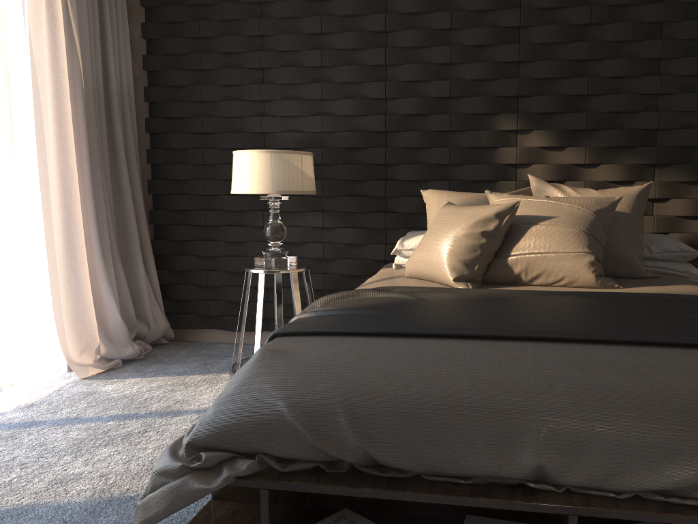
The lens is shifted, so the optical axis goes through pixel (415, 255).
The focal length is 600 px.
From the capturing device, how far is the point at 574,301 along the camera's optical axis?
2.17 m

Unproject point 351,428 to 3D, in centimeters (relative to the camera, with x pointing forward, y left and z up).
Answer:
(157, 17, -45)

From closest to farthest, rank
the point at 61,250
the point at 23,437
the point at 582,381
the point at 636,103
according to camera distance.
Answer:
the point at 582,381
the point at 23,437
the point at 61,250
the point at 636,103

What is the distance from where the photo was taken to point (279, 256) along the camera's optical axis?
3318mm

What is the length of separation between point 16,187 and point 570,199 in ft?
8.67

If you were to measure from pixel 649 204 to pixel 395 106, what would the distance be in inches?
64.1

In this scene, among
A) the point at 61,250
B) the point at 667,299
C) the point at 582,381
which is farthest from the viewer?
the point at 61,250

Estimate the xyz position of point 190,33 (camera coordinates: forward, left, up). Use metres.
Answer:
(3.81, 1.42, 1.41)

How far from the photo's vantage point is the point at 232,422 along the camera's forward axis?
1634 mm

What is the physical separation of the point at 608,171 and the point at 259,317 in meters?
2.15

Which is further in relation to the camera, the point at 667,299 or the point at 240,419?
the point at 667,299

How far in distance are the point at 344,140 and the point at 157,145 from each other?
4.19 ft

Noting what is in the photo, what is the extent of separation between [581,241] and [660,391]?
1132mm

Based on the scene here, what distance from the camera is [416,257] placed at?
2.75 meters

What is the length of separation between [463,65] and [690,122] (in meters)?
1.36

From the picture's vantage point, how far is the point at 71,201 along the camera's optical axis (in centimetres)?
319

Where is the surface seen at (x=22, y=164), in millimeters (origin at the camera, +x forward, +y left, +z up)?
(2903, 1898, 441)

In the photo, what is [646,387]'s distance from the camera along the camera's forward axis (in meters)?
1.54

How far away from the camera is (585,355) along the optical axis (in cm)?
166

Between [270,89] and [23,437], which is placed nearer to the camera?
[23,437]

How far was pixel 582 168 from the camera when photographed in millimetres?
3565

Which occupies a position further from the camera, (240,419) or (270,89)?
(270,89)

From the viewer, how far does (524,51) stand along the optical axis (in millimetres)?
3507
